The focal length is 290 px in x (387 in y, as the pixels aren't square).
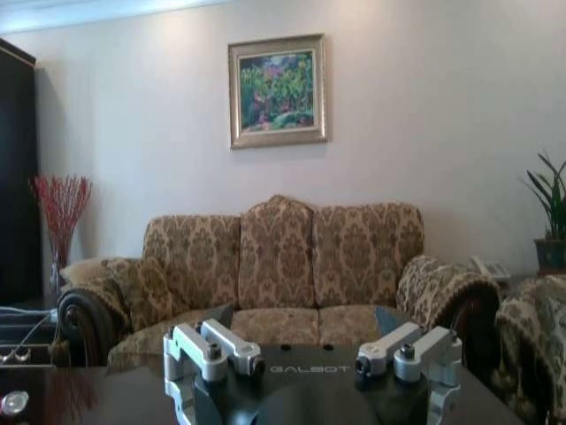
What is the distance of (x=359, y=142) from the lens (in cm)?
223.3

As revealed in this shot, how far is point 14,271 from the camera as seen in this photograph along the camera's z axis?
2.28 m

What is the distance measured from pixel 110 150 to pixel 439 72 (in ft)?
8.96

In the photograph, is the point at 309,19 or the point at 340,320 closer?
the point at 340,320

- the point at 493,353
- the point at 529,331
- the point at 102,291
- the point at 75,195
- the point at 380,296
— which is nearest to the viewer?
the point at 529,331

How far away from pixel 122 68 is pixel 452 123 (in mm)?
2715

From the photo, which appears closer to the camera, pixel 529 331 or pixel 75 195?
pixel 529 331

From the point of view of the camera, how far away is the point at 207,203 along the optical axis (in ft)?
7.72

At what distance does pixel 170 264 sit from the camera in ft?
6.67

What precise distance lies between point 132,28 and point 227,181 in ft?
4.27

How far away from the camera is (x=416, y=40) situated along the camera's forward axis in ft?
7.21

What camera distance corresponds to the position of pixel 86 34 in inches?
97.48

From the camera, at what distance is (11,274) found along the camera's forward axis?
7.393 ft

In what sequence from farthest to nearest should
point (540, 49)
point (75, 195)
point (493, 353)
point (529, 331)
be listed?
1. point (75, 195)
2. point (540, 49)
3. point (493, 353)
4. point (529, 331)

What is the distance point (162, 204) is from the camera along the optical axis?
7.853ft

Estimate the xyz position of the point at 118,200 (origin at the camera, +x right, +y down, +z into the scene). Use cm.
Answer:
(-144.1, -9.7, 243.6)

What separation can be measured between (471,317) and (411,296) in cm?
33.7

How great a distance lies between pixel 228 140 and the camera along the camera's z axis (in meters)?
2.35

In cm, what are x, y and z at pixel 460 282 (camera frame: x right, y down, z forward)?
(76.9, 22.4, 126.4)

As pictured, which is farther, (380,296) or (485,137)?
(485,137)

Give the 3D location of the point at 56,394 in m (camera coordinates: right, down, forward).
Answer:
(-0.715, 0.415, 0.874)

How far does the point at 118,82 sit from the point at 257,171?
1353 mm

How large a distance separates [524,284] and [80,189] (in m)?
3.01
